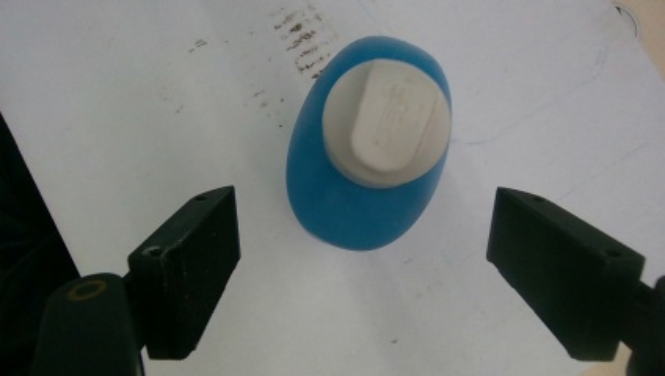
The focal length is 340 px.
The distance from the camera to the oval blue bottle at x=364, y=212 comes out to 4.0 inches.
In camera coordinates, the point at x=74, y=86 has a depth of 10.7 inches.
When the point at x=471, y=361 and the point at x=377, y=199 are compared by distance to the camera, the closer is the point at x=377, y=199.
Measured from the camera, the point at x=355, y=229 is 4.2 inches away.
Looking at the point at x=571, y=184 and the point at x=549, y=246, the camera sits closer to the point at x=549, y=246.
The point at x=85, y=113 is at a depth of 10.6 inches.
